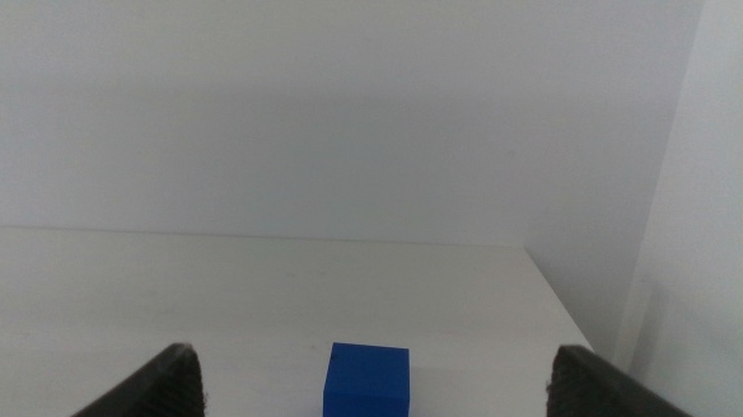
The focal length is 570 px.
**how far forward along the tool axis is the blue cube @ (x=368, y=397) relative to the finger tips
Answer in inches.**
The blue cube @ (x=368, y=397): 6.8 inches.

